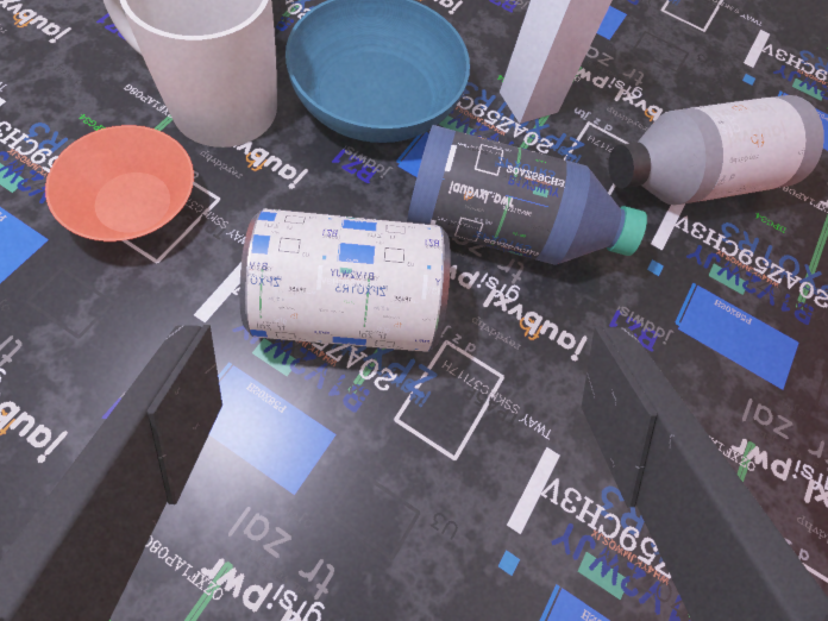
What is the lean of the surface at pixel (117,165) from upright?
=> 39 degrees
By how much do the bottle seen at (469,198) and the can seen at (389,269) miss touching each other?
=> 0.011m
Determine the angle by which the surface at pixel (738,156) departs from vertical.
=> 48 degrees
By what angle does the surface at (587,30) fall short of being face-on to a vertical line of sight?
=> 90 degrees
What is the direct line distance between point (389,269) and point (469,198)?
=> 0.079m
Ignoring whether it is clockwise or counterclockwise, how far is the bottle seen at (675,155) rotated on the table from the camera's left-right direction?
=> 15 degrees
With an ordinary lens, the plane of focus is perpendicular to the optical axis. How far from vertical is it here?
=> 65 degrees
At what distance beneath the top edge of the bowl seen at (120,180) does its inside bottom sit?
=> 0.023m
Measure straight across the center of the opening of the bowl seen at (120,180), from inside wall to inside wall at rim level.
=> 0.084m
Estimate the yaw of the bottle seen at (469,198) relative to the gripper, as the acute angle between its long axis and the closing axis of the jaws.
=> 14 degrees
